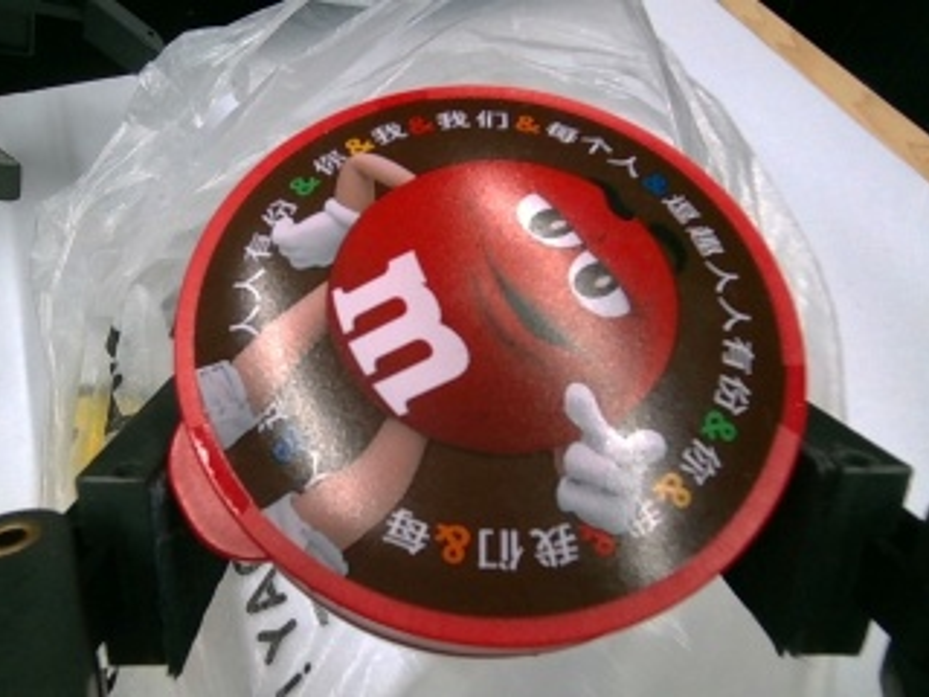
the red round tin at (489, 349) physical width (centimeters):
6.8
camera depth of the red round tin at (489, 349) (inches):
2.8
